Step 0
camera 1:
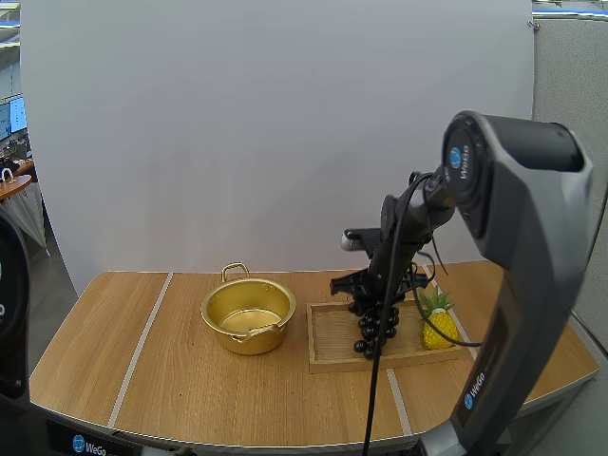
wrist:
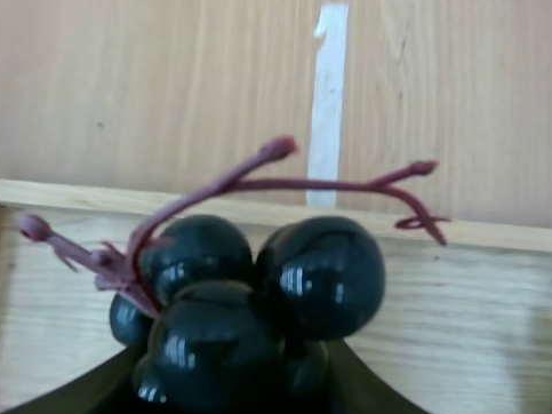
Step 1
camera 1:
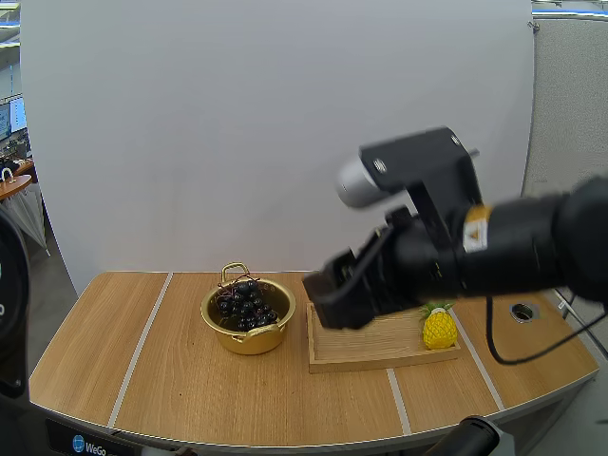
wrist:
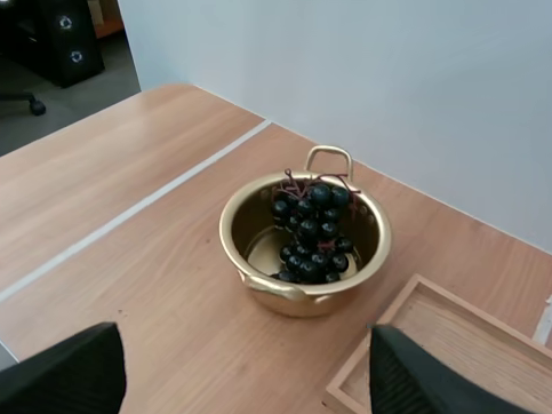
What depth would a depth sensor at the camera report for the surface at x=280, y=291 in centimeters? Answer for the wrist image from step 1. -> Its depth is about 34.4 centimetres.
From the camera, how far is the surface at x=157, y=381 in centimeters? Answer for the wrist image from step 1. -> 38.5 centimetres.
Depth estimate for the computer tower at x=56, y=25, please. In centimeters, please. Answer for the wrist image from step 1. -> I'd say 220.7 centimetres.
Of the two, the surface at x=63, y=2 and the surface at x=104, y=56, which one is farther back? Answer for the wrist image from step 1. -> The surface at x=104, y=56 is the more distant one.
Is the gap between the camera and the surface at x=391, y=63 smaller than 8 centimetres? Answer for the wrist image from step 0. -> no
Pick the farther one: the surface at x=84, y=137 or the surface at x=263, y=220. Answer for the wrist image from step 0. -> the surface at x=84, y=137
